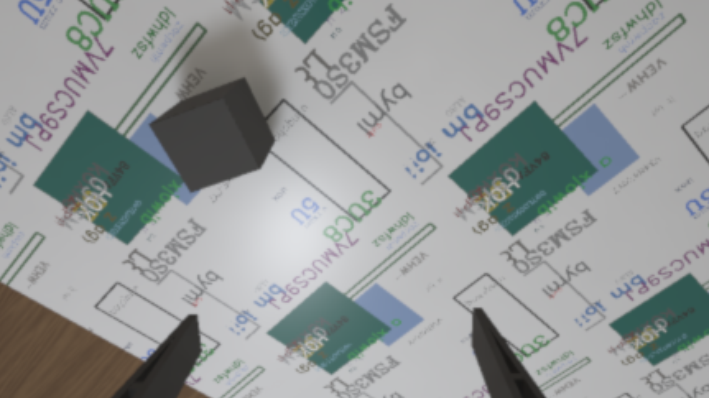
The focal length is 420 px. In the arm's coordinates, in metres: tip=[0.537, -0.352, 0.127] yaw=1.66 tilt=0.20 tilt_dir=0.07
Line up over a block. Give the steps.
Block: pixel (214, 135)
Spot straight below the gripper: (349, 157)
Gap right in the image ≈ -0.061 m
Gap up in the image ≈ 0.031 m
Image right, in the arm's axes = (cos(yaw), sin(yaw)) = (cos(1.66), sin(1.66)) = (-0.089, 0.996)
Image up, in the arm's axes = (-sin(yaw), cos(yaw)) = (-0.996, -0.089)
Move = gap right × image right + gap up × image up = -0.061 × (-0.089, 0.996) + 0.031 × (-0.996, -0.089) = (-0.025, -0.064) m
New position = tip + move = (0.537, -0.352) + (-0.025, -0.064) = (0.512, -0.416) m
Distance to move = √((-0.025)² + (-0.064)²) = 0.069 m
Lined up before moving (within 0.02 m)? 0.069 ≥ 0.02, so no
